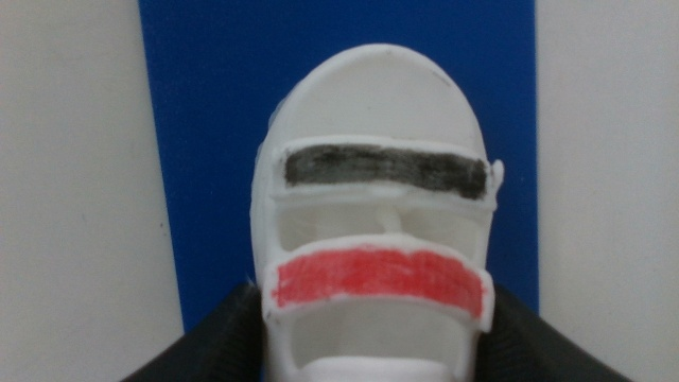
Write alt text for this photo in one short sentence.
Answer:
A white shoe with a black strap and a red strap in front of a blue rectangle on a pale surface.
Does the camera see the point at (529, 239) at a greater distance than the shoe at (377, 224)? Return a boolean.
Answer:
true
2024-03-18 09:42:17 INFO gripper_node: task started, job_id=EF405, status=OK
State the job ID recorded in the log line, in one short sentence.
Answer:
The job ID is EF405.
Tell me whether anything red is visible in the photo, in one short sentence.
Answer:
Yes, there is a red band in the photo.
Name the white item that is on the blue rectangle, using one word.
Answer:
Shoe
